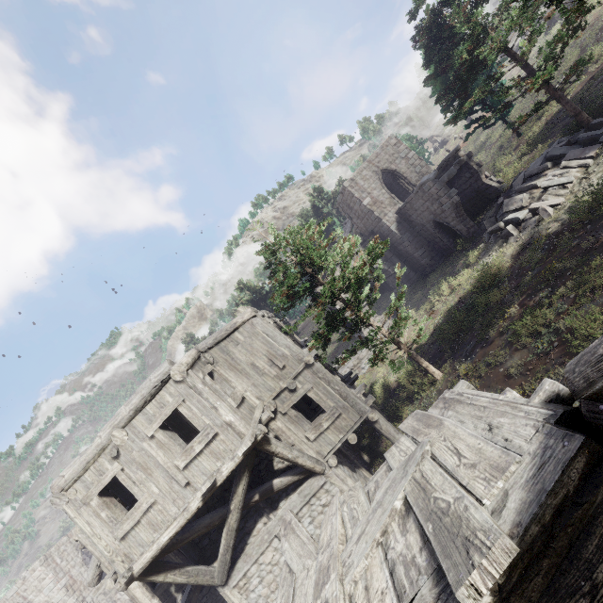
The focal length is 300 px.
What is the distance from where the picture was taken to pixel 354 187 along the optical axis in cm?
2384

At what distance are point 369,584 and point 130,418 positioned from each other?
745 cm

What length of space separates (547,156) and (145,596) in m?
23.6

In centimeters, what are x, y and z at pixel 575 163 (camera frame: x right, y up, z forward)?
(1150, 580, 1267)

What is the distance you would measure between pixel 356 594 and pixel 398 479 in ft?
3.99

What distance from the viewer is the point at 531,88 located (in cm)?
1209

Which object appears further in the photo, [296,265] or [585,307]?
[296,265]

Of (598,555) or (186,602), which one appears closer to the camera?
(598,555)

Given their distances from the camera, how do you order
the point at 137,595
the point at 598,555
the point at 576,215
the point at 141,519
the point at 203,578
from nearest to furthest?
the point at 598,555 < the point at 141,519 < the point at 203,578 < the point at 137,595 < the point at 576,215

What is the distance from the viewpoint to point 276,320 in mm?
16422

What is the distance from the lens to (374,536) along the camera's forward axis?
3.21m

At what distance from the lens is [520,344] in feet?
31.2

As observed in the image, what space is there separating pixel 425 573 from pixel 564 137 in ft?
68.8

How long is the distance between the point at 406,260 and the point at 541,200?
1272 cm

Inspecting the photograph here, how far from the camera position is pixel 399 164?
79.0 ft

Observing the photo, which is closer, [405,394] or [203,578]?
[203,578]

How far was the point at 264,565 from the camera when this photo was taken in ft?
31.8

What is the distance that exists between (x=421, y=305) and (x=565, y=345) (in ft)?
42.6

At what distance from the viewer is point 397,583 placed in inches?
99.8

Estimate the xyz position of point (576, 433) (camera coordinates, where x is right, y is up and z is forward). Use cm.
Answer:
(200, -96, 220)

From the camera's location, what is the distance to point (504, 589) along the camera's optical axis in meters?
2.03

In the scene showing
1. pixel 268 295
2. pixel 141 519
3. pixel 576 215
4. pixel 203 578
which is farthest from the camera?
pixel 268 295

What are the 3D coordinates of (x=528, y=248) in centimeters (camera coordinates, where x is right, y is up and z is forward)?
(958, 225, 1275)
